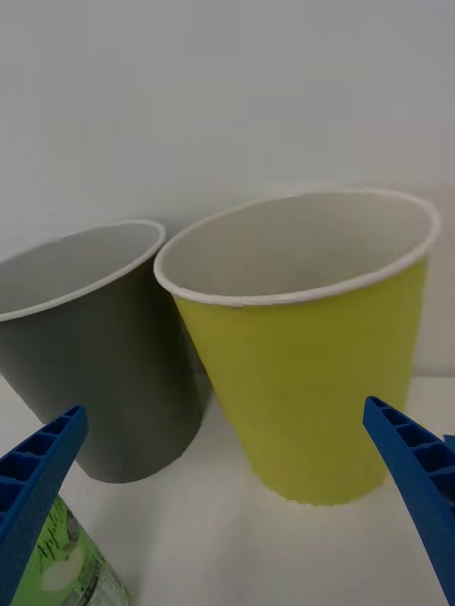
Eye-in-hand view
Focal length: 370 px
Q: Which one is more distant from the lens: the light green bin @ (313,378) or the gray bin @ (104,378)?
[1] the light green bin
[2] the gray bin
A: [2]
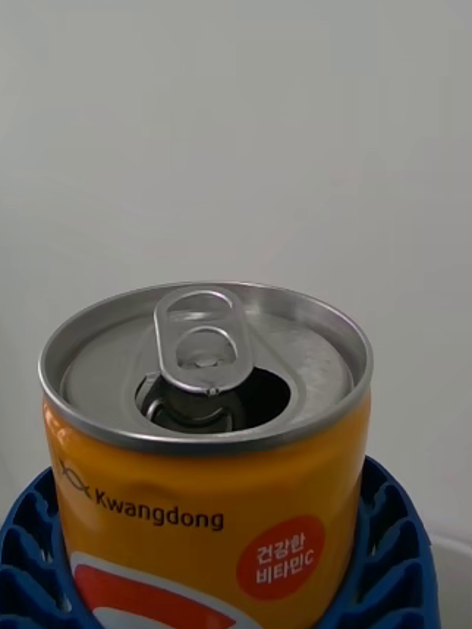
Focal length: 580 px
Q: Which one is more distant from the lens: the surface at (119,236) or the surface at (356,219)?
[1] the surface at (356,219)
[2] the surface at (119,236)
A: [2]
